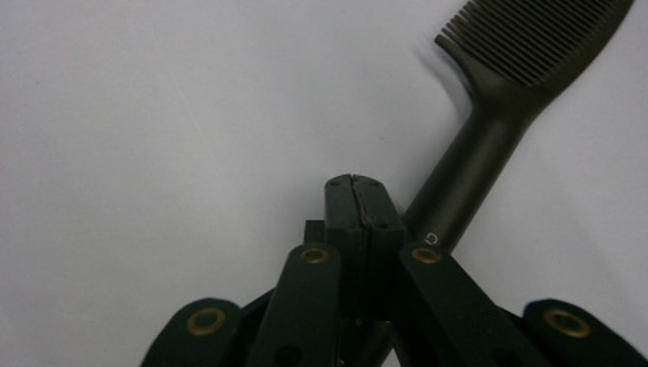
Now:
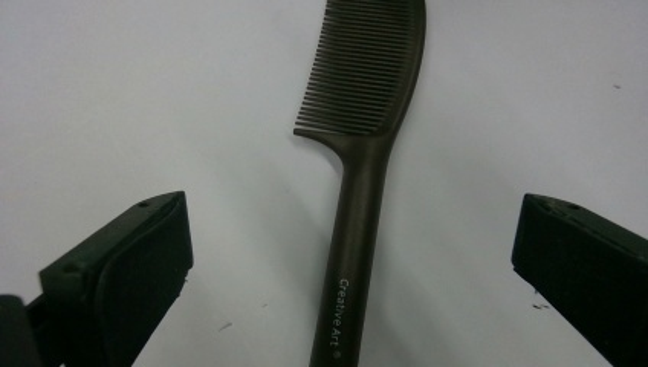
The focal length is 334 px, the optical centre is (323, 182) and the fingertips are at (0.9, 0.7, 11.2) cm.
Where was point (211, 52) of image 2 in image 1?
out of view
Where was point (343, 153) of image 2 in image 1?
[479, 92]
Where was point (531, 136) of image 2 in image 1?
out of view
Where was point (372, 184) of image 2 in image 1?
[502, 142]
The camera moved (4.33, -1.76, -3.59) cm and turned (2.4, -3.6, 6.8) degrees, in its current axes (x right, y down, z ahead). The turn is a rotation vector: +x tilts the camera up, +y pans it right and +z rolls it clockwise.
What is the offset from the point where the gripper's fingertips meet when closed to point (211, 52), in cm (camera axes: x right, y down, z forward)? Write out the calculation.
Same point in image 1: out of view, so can't triangulate
Estimated depth ≈ 17.0 cm
Right of the camera = (x - centre x) * depth / focal length = (211 - 323) * 17.0 / 334 = -5.7 cm
Down from the camera = (y - centre y) * depth / focal length = (52 - 182) * 17.0 / 334 = -6.6 cm
Offset = (right, down, depth) - fingertips = (-5.7, -6.6, 17.0) - (0.9, 0.7, 11.2) = (-6.6, -7.3, 5.8) cm
Between the fingers? no
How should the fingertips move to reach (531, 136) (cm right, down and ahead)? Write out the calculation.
Same point in image 1: out of view, so can't triangulate
Estimated depth ≈ 16.0 cm
Right of the camera = (x - centre x) * depth / focal length = (531 - 323) * 16.0 / 334 = 10.0 cm
Down from the camera = (y - centre y) * depth / focal length = (136 - 182) * 16.0 / 334 = -2.2 cm
Offset = (right, down, depth) - fingertips = (10.0, -2.2, 16.0) - (0.9, 0.7, 11.2) = (9.1, -2.9, 4.8) cm
Between the fingers? no
